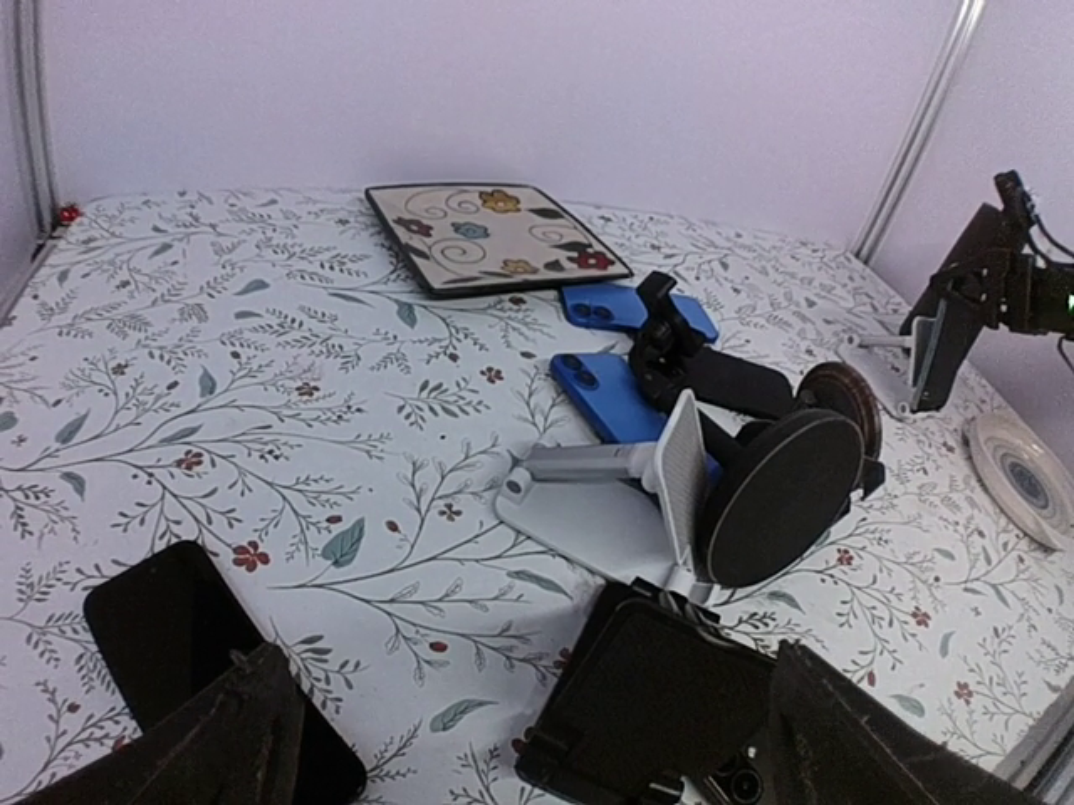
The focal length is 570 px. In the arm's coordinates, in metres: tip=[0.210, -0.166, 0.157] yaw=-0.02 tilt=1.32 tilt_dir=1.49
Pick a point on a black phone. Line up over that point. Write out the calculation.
Black phone: pixel (170, 621)
Where the gripper would land: (442, 801)
Error right in the image ≈ -0.131 m
Error up in the image ≈ 0.053 m
Image right, in the arm's axes = (cos(yaw), sin(yaw)) = (cos(-0.02), sin(-0.02)) = (1.000, -0.020)
Image up, in the arm's axes = (-sin(yaw), cos(yaw)) = (0.020, 1.000)
Move = error right × image right + error up × image up = -0.131 × (1.000, -0.020) + 0.053 × (0.020, 1.000) = (-0.130, 0.056) m
Goal = tip + move = (0.210, -0.166) + (-0.130, 0.056) = (0.080, -0.110) m
Distance to move = √((-0.130)² + 0.056²) = 0.142 m
Lined up to begin with (within 0.02 m)? 0.142 ≥ 0.02, so no
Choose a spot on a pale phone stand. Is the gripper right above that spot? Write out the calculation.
Pale phone stand: pixel (568, 498)
Where the gripper would land: (442, 801)
Error right in the image ≈ 0.056 m
Error up in the image ≈ 0.169 m
Image right, in the arm's axes = (cos(yaw), sin(yaw)) = (cos(-0.02), sin(-0.02)) = (1.000, -0.020)
Image up, in the arm's axes = (-sin(yaw), cos(yaw)) = (0.020, 1.000)
Move = error right × image right + error up × image up = 0.056 × (1.000, -0.020) + 0.169 × (0.020, 1.000) = (0.059, 0.168) m
Goal = tip + move = (0.210, -0.166) + (0.059, 0.168) = (0.269, 0.002) m
Distance to move = √(0.059² + 0.168²) = 0.178 m
Lined up (within 0.02 m)? 0.178 ≥ 0.02, so no
